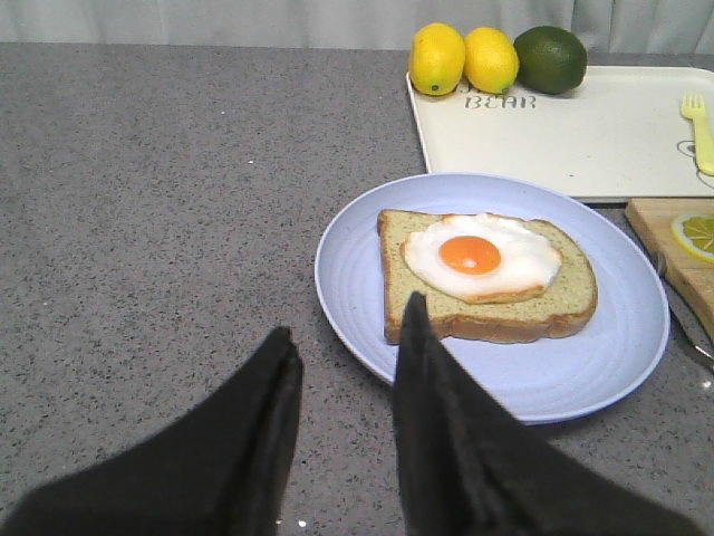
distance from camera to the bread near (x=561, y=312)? 34.4 cm or so.
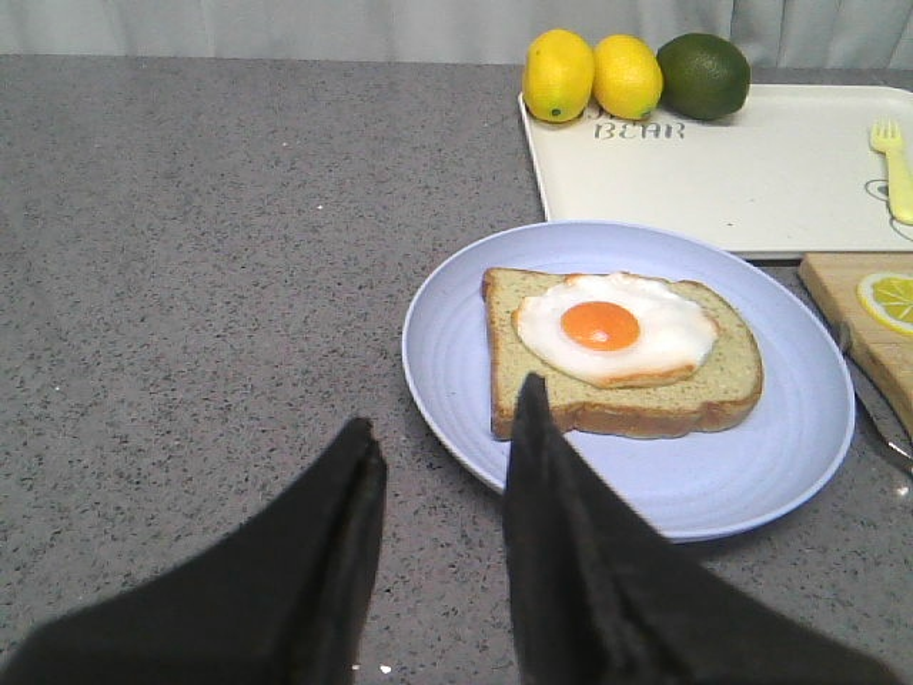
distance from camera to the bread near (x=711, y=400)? 34.3 cm or so.
